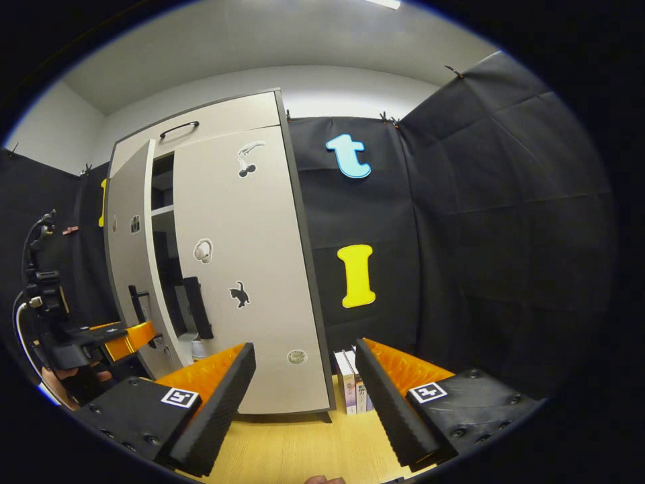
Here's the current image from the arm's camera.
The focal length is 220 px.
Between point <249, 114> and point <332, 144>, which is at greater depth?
point <332, 144>
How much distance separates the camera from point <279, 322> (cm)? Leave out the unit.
40.2
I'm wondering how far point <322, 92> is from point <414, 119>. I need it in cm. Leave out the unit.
62.4
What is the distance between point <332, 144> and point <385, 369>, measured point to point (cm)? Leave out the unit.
113.5
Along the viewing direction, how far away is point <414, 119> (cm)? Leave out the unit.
96.9
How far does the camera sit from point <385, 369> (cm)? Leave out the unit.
9.4
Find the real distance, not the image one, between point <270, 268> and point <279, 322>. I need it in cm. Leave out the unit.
12.7
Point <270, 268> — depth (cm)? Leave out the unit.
40.5
